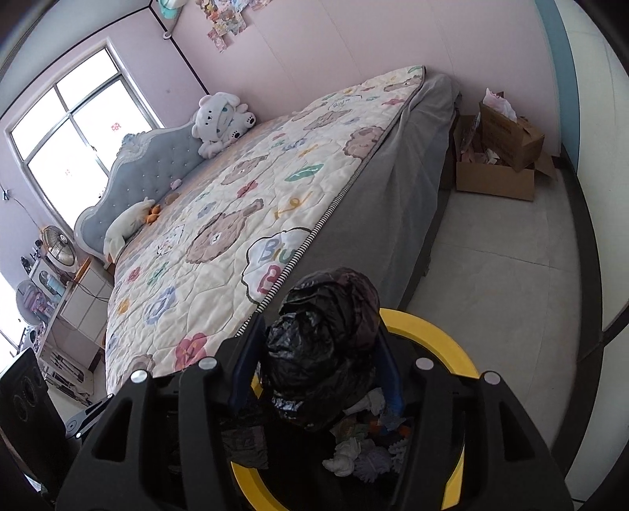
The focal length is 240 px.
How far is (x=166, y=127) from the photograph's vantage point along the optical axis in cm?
192.2

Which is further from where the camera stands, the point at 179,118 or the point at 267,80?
the point at 179,118

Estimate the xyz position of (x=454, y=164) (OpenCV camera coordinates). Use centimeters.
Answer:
(71.2, -46.5, 103.4)

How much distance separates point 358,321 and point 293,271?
276mm

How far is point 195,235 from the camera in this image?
62.4cm

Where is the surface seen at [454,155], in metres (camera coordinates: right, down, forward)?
(0.704, -0.508, 1.009)

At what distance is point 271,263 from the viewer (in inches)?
14.23

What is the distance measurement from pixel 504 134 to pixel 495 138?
8.6 centimetres

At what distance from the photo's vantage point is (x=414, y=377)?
2.60 inches

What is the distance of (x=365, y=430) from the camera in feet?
1.18

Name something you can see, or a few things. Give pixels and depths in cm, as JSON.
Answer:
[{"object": "white plush toy", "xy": [219, 122], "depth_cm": 192.9}, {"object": "bin", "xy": [440, 334], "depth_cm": 20.4}]

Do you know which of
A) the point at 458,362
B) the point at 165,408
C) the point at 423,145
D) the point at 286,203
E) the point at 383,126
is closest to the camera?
the point at 165,408

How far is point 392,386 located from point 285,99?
7.124ft

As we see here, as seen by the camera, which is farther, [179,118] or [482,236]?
[179,118]

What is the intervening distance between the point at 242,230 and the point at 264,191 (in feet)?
0.49

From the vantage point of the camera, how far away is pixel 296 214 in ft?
1.40

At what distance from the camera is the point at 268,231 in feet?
1.40

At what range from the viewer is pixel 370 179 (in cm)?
46.9
